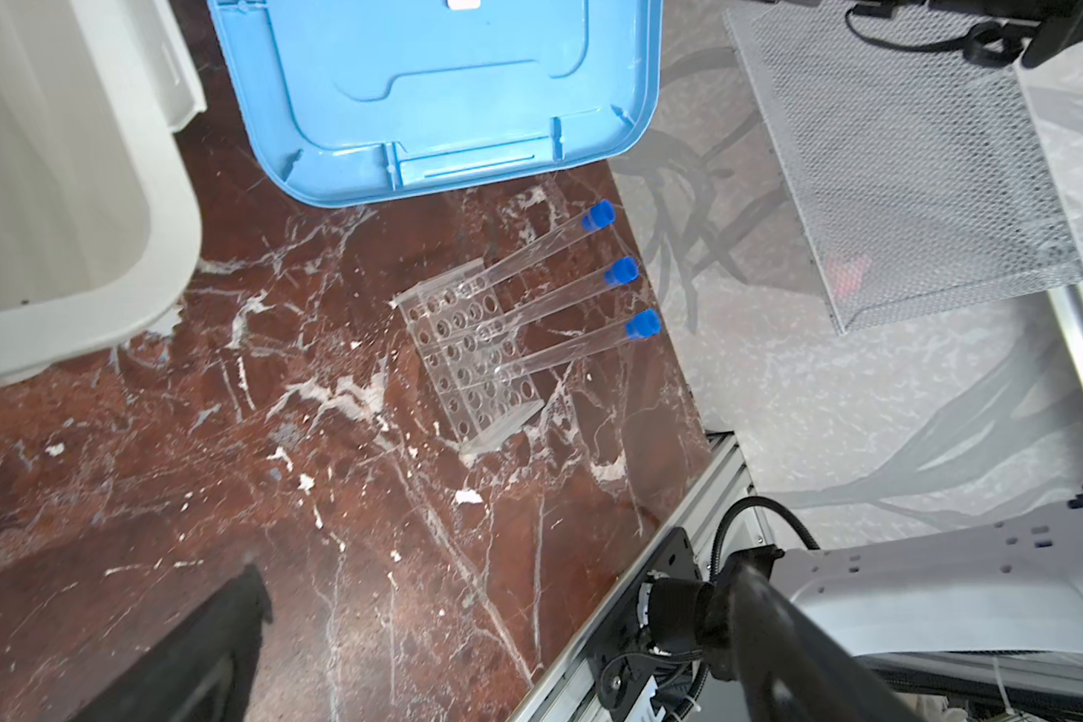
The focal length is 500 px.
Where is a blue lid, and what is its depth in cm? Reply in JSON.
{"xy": [436, 15], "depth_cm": 27.0}
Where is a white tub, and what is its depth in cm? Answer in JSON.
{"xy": [1, 220], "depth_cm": 25.1}
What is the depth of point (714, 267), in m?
0.70
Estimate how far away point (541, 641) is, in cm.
41.6
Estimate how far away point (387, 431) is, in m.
0.37
